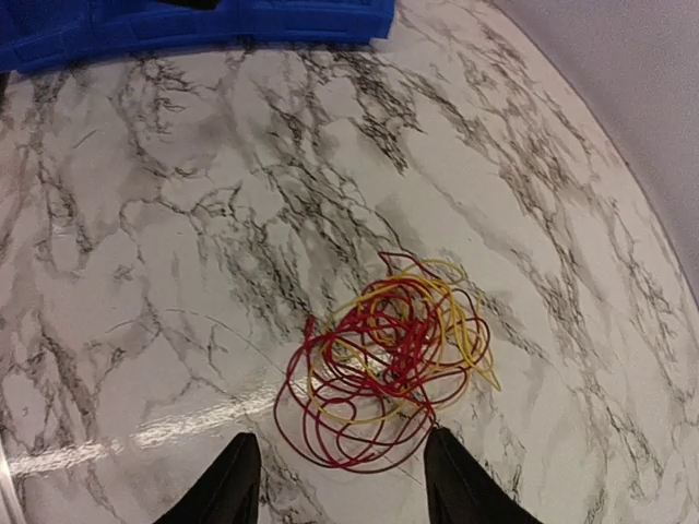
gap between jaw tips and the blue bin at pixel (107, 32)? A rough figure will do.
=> roughly 16 inches
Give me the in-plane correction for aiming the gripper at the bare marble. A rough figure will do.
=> Go 4 inches to the left and 0 inches up.
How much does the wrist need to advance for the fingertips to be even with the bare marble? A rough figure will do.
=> Approx. 8 inches.
